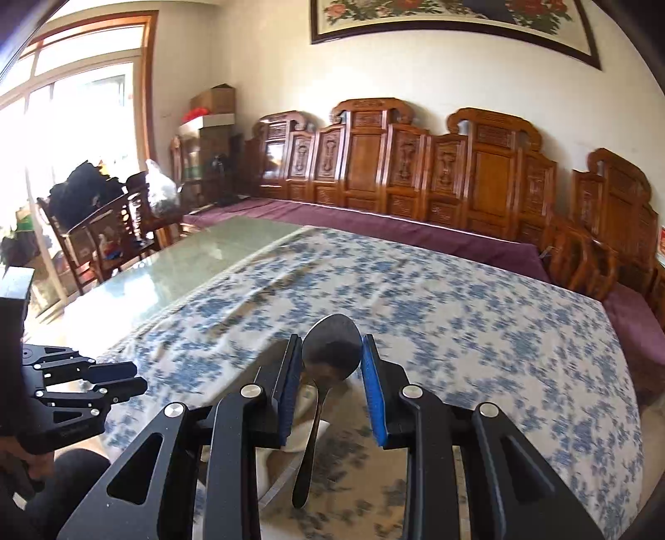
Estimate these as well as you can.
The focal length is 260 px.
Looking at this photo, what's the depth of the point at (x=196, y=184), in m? Looks like 1.566 m.
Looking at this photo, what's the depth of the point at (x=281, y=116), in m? Looks like 1.530 m.
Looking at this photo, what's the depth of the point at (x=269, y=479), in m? Looks like 0.206 m.
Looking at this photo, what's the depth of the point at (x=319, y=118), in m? Looks like 1.438 m.
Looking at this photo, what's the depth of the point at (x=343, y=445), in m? Looks like 0.249 m.
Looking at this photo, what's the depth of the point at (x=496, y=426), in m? Looks like 0.056 m.
